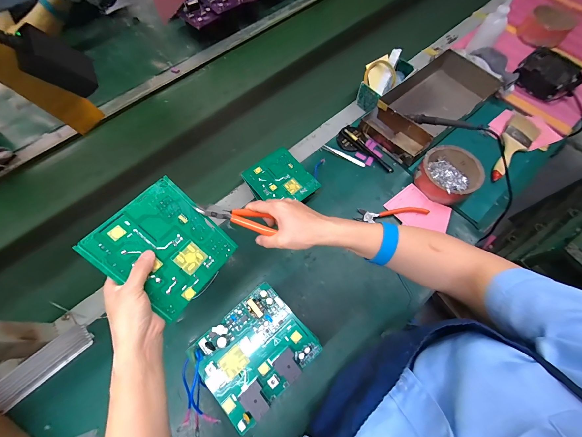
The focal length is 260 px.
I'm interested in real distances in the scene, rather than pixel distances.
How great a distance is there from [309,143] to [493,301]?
48.9 cm

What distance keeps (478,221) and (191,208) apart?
568mm

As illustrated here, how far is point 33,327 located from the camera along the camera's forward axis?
1.420 ft

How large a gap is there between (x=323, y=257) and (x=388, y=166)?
10.63 inches

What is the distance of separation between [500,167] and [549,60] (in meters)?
0.346

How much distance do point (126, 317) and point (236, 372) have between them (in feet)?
0.469

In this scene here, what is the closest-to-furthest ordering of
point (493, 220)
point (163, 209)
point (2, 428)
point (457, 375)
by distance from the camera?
point (457, 375) → point (163, 209) → point (2, 428) → point (493, 220)

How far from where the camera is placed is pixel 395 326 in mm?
470

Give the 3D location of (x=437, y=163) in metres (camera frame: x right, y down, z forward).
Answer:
(0.336, -0.127, 0.597)

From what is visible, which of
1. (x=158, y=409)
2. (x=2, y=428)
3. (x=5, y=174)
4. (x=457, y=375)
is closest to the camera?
(x=457, y=375)

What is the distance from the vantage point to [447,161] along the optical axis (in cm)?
60.3

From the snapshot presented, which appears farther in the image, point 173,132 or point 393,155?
point 173,132

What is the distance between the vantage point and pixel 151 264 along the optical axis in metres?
0.297

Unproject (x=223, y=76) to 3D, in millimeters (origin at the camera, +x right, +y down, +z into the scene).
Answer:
(-190, -401, 733)

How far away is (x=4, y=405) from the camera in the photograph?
404mm

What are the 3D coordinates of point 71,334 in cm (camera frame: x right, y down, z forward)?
(-39.4, 20.8, 46.8)

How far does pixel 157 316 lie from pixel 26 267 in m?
0.392

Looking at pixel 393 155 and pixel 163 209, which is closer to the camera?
pixel 163 209

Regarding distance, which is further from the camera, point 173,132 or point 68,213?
point 173,132

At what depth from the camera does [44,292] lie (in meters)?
0.474

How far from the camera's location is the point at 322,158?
0.619m

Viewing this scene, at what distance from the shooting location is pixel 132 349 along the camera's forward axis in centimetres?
26.1

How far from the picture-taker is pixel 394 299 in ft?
1.598
